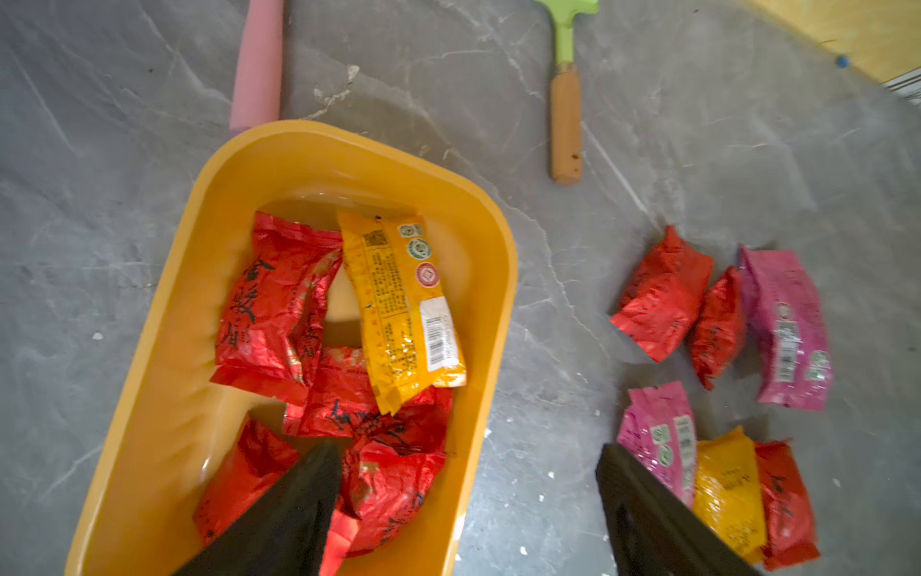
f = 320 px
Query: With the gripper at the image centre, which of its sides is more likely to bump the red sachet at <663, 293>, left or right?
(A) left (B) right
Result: B
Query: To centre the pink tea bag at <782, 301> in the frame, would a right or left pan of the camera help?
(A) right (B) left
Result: A
